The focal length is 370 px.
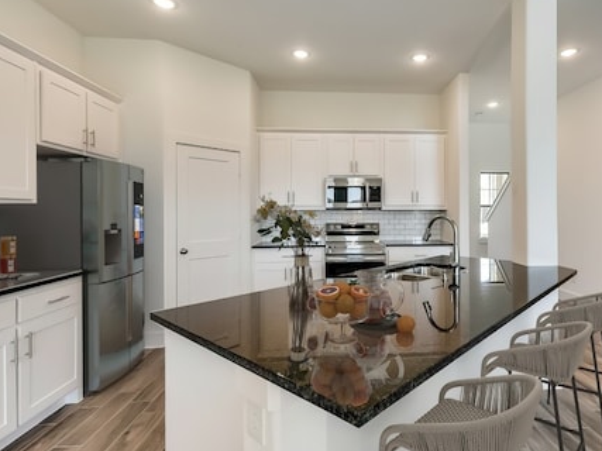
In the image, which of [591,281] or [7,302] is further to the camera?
[591,281]

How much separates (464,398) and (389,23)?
9.72 ft

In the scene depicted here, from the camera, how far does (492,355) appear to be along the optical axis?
1327 millimetres

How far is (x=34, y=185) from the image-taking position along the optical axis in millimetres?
2706

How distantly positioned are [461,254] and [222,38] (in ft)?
11.2

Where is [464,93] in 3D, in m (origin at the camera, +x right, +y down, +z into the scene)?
(1.94, -1.55, 4.05)

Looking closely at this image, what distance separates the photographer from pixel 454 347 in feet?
3.51

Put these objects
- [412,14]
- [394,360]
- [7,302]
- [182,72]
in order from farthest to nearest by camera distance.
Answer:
[182,72], [412,14], [7,302], [394,360]

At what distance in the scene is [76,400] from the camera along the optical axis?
9.40 ft

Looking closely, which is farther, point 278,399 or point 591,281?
point 591,281

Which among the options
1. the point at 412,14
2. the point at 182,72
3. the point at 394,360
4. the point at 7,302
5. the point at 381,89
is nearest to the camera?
the point at 394,360

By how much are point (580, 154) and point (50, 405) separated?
19.1 feet

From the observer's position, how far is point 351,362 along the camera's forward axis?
1032mm

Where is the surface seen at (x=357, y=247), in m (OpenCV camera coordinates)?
(0.72, 0.26, 4.47)

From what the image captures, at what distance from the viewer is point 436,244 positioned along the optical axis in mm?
4227

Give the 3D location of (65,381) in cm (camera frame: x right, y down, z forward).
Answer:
(-148, 100, 272)

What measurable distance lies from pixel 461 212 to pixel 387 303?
329 centimetres

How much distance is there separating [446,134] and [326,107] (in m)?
1.63

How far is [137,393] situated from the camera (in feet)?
9.56

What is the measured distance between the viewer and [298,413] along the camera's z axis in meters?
1.03

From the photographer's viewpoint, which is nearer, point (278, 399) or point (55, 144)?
point (278, 399)

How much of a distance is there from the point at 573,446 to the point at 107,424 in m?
2.73

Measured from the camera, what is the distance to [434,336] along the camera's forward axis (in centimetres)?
119
